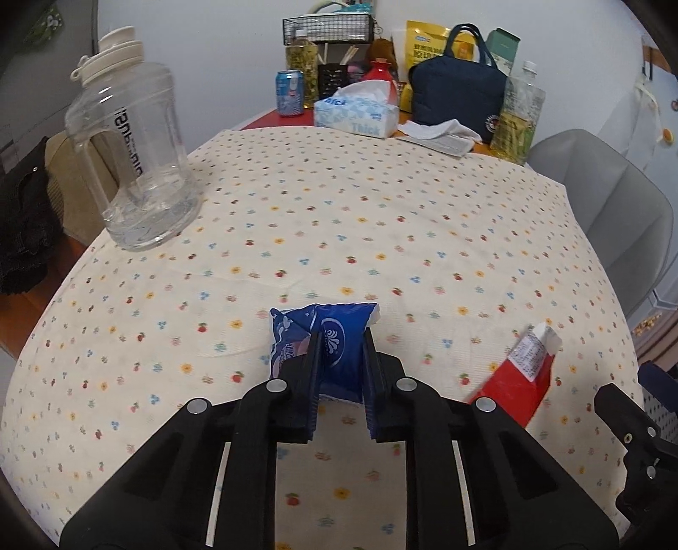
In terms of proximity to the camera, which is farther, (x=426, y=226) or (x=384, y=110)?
(x=384, y=110)

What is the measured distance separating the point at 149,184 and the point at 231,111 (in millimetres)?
873

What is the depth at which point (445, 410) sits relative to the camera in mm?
68

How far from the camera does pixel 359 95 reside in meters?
0.388

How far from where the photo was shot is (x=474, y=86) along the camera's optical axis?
1.274 ft

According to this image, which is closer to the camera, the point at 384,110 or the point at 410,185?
the point at 410,185

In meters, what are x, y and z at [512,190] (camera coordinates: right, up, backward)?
(0.265, 0.122, -0.319)

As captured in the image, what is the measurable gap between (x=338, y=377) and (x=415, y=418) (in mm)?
52

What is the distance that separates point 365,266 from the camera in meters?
0.204

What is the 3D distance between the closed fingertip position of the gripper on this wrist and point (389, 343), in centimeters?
4.5

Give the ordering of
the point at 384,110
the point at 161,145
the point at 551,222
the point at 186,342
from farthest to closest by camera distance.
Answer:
the point at 384,110
the point at 551,222
the point at 161,145
the point at 186,342

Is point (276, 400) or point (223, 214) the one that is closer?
point (276, 400)

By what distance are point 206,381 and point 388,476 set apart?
0.119m

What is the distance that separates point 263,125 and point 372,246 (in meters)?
0.448

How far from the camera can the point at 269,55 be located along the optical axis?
64.8cm

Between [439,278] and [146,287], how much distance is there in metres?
0.248

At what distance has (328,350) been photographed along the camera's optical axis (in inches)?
4.49

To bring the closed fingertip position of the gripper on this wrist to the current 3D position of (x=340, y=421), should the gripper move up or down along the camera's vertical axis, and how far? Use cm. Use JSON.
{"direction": "down", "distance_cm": 4.8}

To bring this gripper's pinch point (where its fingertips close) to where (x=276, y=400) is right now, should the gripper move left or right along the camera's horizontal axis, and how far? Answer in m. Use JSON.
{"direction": "left", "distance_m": 0.018}

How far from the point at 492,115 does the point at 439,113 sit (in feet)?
0.403

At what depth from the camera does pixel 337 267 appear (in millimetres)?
202

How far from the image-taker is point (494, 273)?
20.4cm

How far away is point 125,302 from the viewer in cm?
16.9

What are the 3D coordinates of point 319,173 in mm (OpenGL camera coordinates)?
(-23, 121, -306)

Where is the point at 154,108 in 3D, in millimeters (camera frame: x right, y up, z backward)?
(-158, 141, -149)

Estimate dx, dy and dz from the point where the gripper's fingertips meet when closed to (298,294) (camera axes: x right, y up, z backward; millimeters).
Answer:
(-28, 18, -53)

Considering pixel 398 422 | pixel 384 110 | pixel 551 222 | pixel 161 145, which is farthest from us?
pixel 384 110
